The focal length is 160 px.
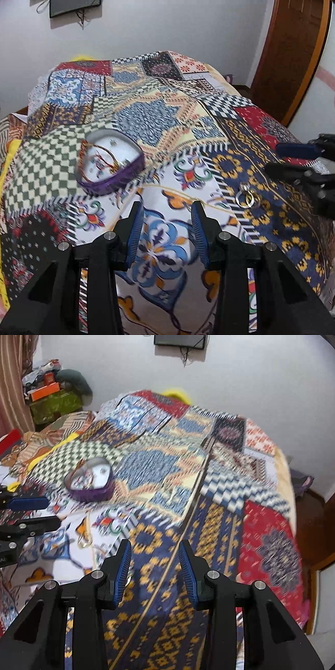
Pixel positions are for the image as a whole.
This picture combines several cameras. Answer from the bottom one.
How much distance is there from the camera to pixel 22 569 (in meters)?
0.12

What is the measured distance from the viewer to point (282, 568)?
7.24 inches

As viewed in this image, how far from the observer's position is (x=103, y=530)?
0.623ft

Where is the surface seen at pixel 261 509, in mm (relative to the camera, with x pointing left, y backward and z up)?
(-183, -267, -12)

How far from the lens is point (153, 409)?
0.55m

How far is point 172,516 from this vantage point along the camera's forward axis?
21.7 centimetres

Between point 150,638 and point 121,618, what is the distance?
0.03 meters

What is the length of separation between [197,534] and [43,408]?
1732 millimetres

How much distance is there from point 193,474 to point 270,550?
0.18m

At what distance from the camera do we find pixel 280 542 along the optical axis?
21.8 cm

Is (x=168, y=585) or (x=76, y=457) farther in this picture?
(x=76, y=457)

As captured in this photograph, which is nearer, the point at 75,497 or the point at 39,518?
the point at 39,518

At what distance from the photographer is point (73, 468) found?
0.31m

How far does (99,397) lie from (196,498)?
5.535 ft

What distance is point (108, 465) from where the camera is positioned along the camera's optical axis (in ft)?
0.96

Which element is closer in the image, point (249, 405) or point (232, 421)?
point (232, 421)

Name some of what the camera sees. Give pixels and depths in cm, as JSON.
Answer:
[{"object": "box", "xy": [89, 484], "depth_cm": 25.8}]

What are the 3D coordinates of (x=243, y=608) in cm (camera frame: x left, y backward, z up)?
(-4.4, -6.6, -5.8)
